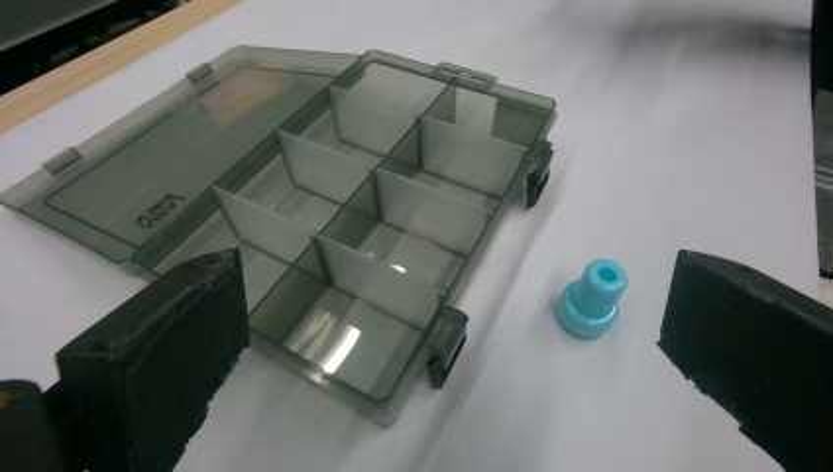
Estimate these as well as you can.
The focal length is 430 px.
I'm wondering whether the small blue flanged plug at x=588, y=303 is less wide than 4 centimeters.
yes
how long the small blue flanged plug at x=588, y=303 in real life
about 3.8 centimeters
